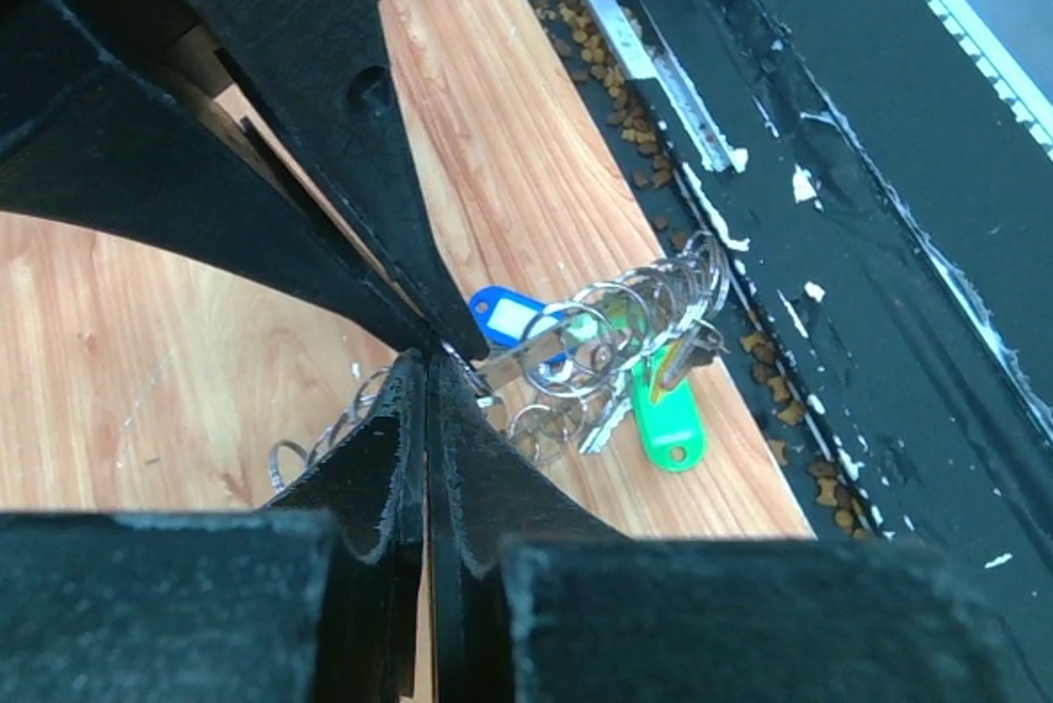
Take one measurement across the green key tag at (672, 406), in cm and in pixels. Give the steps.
Real span ≈ 2.3 cm
Opposite edges: (635, 417), (695, 401)
Span in the image = √((695 - 635)² + (417 - 401)²) = 62 px
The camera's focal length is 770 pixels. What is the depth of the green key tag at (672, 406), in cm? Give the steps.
Distance from the camera = focal length · real span / span in the image = 770 · 2.3 / 62 = 28.6 cm
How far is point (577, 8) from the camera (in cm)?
37.8
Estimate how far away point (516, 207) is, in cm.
33.5
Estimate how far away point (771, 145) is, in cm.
31.4
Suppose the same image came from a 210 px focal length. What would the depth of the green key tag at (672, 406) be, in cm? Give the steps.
Distance from the camera = focal length · real span / span in the image = 210 · 2.3 / 62 = 7.8 cm
